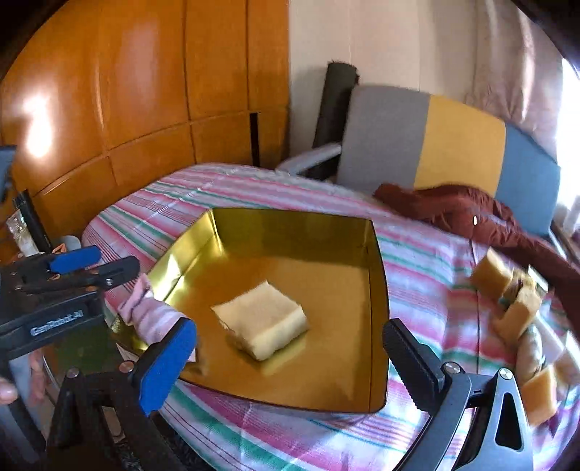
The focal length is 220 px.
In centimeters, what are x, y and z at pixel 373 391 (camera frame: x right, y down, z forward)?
(8.1, 13.2, 17.4)

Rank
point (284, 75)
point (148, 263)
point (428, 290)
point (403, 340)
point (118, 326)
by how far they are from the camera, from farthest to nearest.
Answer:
point (284, 75), point (148, 263), point (428, 290), point (118, 326), point (403, 340)

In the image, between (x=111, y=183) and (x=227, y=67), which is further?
(x=227, y=67)

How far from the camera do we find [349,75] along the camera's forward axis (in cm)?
86.6

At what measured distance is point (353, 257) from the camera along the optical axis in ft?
1.098

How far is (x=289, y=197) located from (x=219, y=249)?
0.219 meters

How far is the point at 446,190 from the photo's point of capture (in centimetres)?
46.3

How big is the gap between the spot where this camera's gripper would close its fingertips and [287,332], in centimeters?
9.4

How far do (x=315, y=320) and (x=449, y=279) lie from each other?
0.240m

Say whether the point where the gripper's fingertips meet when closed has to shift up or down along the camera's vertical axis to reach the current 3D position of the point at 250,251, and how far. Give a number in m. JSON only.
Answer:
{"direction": "up", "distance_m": 0.040}

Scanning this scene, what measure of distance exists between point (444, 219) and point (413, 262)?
148mm

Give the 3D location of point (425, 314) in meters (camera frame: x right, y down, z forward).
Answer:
(0.179, 0.080, 0.247)

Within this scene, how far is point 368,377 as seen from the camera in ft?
0.629

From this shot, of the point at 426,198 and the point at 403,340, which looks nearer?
the point at 403,340

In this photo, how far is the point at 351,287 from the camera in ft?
0.951

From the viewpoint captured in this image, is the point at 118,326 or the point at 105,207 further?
the point at 105,207

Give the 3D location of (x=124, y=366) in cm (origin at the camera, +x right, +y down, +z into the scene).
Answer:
(-6.4, 4.4, 6.0)

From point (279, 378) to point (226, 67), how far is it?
47.56 inches

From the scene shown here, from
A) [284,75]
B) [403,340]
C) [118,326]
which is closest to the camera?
[403,340]

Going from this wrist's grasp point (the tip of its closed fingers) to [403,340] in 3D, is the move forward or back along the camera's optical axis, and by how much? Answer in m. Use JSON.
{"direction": "back", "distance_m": 0.045}

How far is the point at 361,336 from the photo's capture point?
0.232 m

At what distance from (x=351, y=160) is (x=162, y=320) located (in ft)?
3.372

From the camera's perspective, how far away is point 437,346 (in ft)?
0.696

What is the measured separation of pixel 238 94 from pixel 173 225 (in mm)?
902

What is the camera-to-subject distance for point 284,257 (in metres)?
0.339

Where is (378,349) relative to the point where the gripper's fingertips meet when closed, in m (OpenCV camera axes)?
(0.087, 0.057, 0.063)

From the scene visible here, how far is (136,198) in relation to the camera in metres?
0.563
